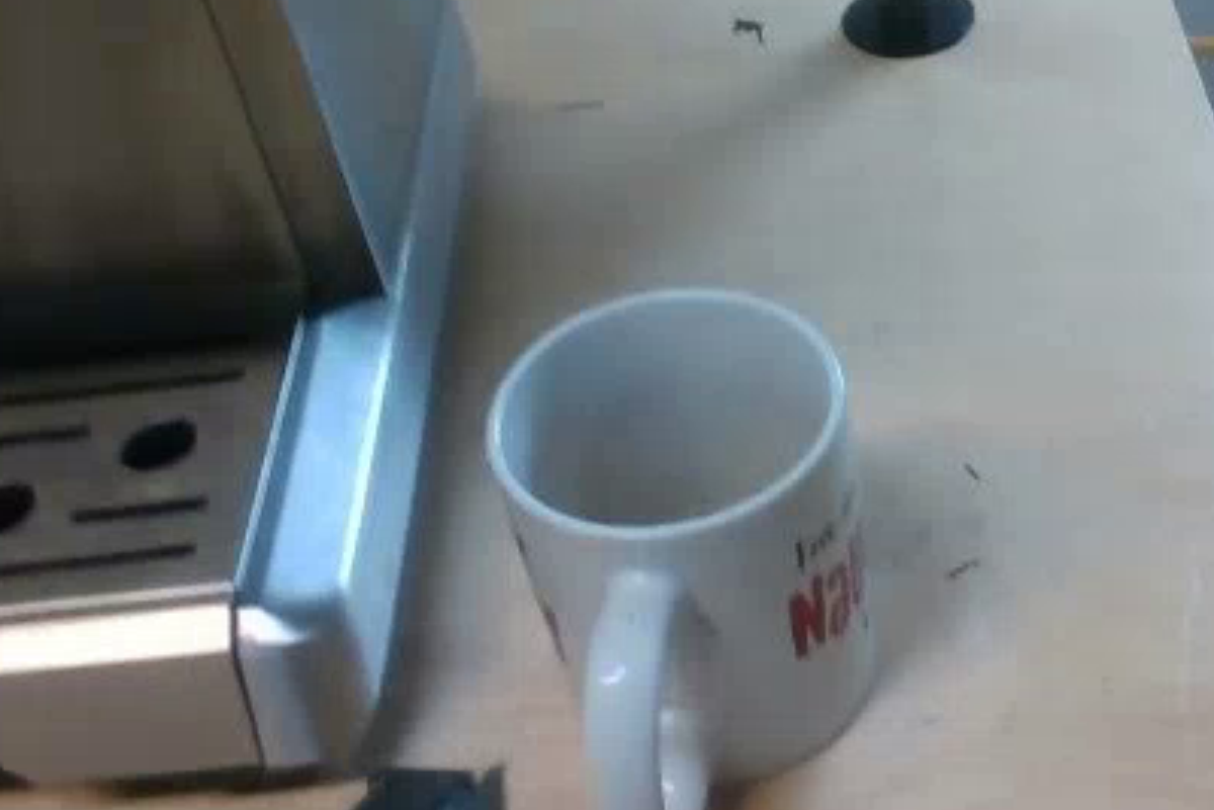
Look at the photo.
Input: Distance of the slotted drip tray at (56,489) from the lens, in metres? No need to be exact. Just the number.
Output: 0.47
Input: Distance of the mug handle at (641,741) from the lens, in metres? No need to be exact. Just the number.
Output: 0.39
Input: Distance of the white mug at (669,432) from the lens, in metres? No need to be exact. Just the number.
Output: 0.47
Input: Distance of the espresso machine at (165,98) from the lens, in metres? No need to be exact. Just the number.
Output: 0.48
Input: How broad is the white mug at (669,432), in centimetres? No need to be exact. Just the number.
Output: 7
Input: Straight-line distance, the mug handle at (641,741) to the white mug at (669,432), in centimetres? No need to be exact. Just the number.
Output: 11
